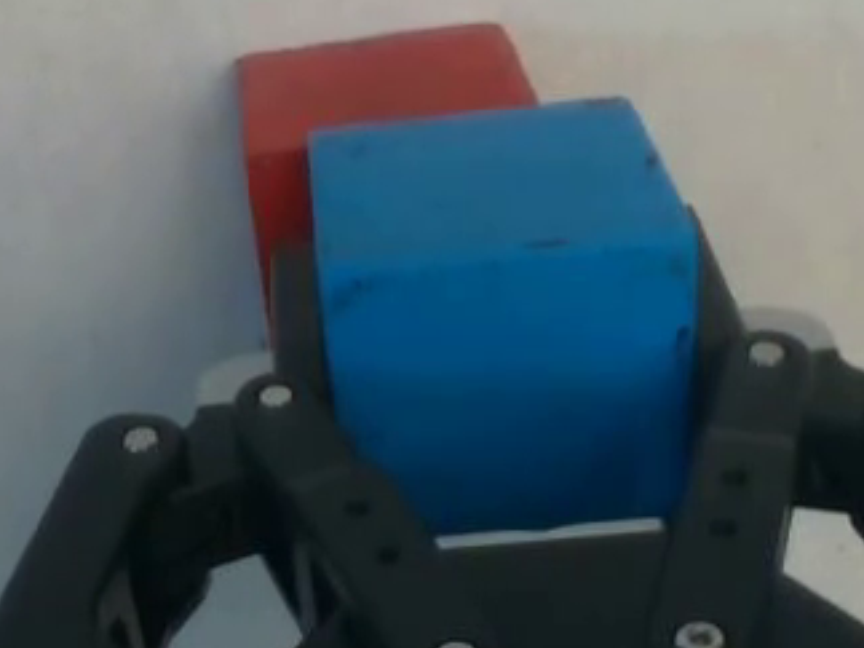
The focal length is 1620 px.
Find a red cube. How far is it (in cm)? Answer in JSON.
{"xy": [370, 87], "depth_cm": 27.2}
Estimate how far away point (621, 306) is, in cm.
19.1
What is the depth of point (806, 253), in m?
0.324
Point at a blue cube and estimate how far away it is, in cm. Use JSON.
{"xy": [506, 311], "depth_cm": 19.2}
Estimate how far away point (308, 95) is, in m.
0.272
